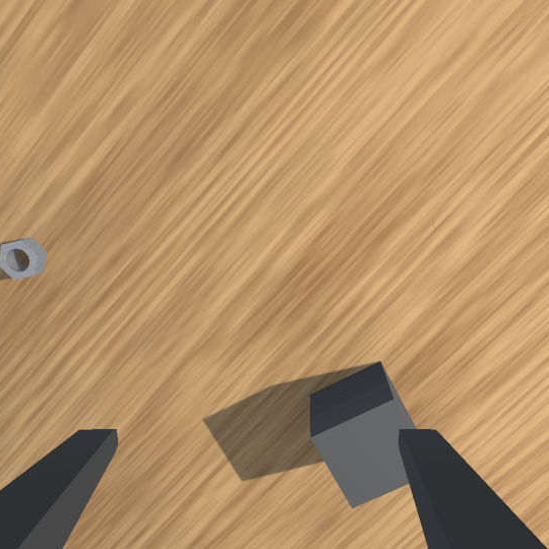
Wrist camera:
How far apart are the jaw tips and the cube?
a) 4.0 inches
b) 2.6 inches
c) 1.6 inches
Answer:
a
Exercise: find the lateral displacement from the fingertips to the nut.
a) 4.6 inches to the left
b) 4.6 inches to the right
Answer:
a
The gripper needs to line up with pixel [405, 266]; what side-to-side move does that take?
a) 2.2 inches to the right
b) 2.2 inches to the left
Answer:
a
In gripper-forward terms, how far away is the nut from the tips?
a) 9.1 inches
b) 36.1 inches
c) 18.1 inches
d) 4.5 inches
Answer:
d
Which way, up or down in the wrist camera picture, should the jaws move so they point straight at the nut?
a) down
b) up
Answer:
b
